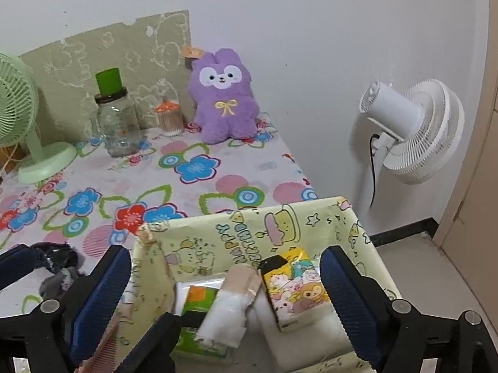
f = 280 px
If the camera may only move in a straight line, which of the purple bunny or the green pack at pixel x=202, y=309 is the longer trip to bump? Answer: the purple bunny
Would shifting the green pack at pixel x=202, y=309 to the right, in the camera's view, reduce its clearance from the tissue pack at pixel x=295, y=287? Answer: yes
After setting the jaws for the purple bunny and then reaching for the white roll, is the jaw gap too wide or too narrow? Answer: too wide
